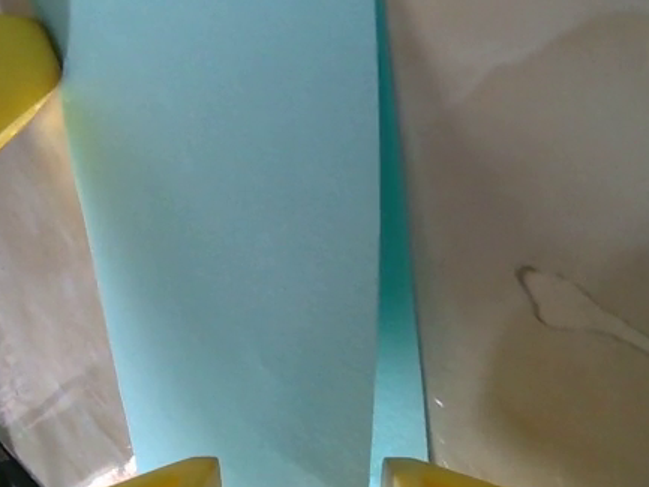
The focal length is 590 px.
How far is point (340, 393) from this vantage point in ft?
0.336

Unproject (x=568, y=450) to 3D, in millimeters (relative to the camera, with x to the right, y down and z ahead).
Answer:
(31, 26, 74)

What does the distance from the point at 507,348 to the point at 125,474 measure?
18.9 centimetres

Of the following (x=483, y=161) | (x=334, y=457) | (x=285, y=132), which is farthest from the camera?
(x=334, y=457)

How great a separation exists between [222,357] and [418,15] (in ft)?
0.277

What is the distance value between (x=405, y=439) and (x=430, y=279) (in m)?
0.031

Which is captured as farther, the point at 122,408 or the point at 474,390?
the point at 122,408

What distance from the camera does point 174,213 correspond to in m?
0.120

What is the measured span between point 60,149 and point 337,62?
3.95 inches

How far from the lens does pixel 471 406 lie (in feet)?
0.273

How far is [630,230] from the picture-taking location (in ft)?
0.197

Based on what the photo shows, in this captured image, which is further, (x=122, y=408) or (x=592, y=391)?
(x=122, y=408)

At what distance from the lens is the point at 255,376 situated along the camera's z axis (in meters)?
0.120

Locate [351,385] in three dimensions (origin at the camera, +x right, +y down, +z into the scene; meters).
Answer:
(0.005, 0.024, 0.100)

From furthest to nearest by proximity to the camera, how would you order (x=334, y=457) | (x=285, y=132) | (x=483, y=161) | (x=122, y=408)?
(x=122, y=408) → (x=334, y=457) → (x=285, y=132) → (x=483, y=161)

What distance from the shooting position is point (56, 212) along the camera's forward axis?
0.169 metres

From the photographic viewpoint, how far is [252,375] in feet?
0.397

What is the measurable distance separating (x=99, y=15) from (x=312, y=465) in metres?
0.098

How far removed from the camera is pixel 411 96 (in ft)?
0.237

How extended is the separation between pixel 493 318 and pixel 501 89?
2.8 cm

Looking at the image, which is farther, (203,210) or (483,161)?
(203,210)

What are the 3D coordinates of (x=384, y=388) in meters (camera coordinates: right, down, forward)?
(0.010, 0.023, 0.095)

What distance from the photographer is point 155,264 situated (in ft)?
0.440
